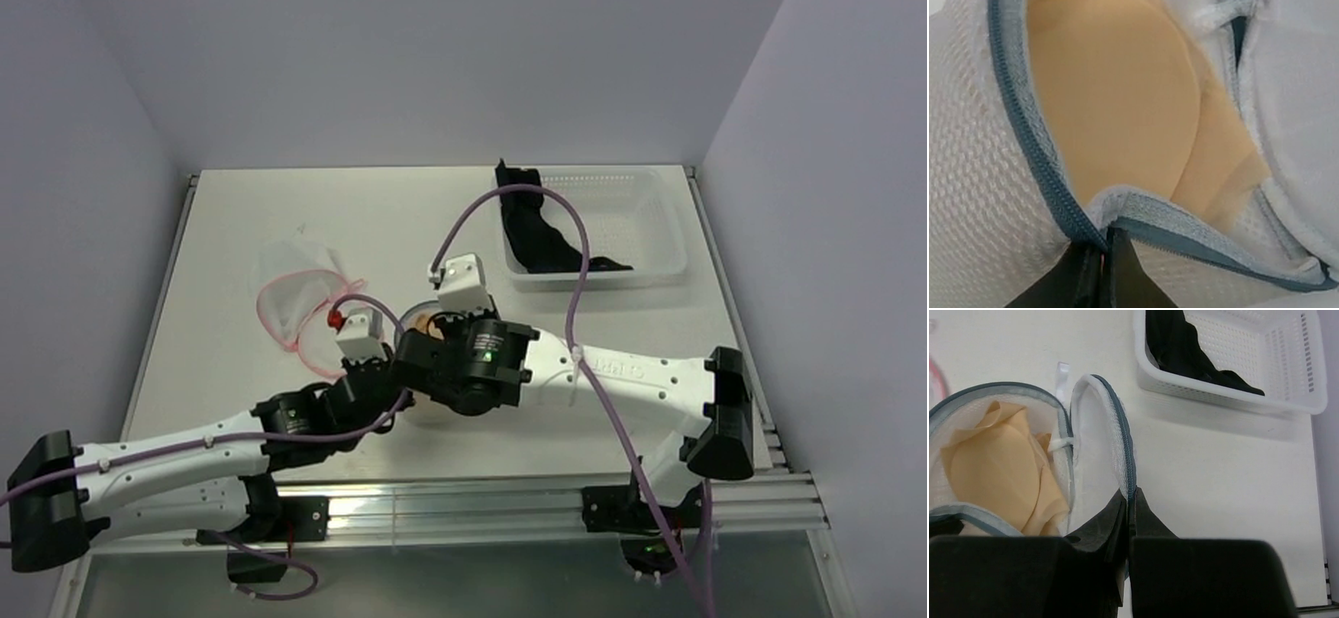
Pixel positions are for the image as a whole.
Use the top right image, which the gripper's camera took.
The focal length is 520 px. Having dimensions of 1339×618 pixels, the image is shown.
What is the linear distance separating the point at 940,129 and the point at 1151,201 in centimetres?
6.1

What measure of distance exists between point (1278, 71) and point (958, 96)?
0.134 m

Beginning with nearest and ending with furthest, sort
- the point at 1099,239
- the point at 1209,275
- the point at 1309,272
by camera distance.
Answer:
the point at 1099,239 < the point at 1209,275 < the point at 1309,272

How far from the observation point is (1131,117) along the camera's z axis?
0.190m

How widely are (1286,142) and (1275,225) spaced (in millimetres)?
35

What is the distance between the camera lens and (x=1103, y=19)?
187 millimetres

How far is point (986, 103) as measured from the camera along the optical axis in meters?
0.126

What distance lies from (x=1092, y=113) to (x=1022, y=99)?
2.47 inches

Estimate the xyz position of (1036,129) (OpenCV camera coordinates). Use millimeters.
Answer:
(-23, -6, 124)

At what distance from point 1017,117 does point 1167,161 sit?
85 millimetres

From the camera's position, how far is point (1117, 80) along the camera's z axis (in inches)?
7.43

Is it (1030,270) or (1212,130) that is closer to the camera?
(1030,270)

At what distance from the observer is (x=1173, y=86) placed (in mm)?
197

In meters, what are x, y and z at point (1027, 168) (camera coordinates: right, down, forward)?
(-0.025, 0.003, 0.124)

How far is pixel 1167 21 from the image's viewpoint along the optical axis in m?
0.194

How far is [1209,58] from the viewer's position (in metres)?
0.217

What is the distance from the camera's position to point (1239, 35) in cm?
22.0

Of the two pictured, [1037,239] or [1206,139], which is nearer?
[1037,239]

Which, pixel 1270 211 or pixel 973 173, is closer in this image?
pixel 973 173

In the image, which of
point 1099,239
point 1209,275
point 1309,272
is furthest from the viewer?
point 1309,272

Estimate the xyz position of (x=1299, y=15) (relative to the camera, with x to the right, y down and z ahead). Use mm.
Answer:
(64, -53, 204)

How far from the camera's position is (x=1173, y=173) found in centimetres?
19.8

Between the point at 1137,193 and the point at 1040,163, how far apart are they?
3.4 centimetres
